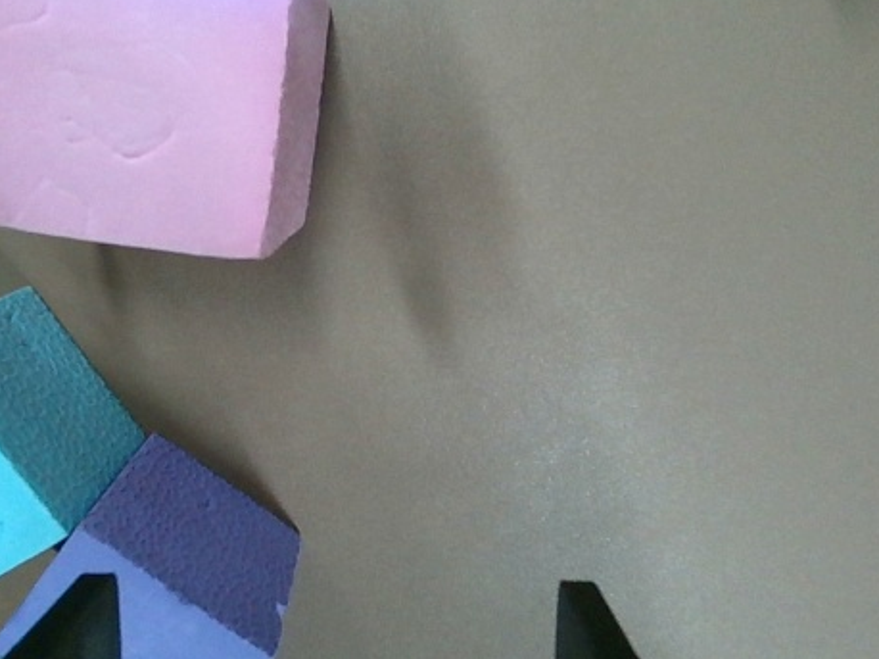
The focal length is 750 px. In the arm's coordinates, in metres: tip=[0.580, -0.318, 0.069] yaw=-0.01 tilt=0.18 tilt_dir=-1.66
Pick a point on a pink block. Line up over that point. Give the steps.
Pink block: pixel (141, 108)
Going straight down, the gripper lands at: (357, 469)
Error right in the image ≈ -0.037 m
Error up in the image ≈ 0.109 m
Image right, in the arm's axes = (cos(yaw), sin(yaw)) = (cos(-0.01), sin(-0.01)) = (1.000, -0.010)
Image up, in the arm's axes = (-sin(yaw), cos(yaw)) = (0.010, 1.000)
Move = error right × image right + error up × image up = -0.037 × (1.000, -0.010) + 0.109 × (0.010, 1.000) = (-0.036, 0.109) m
New position = tip + move = (0.580, -0.318) + (-0.036, 0.109) = (0.544, -0.209) m
Length of the move = √((-0.036)² + 0.109²) = 0.115 m
Lined up before moving (within 0.02 m)? 0.115 ≥ 0.02, so no
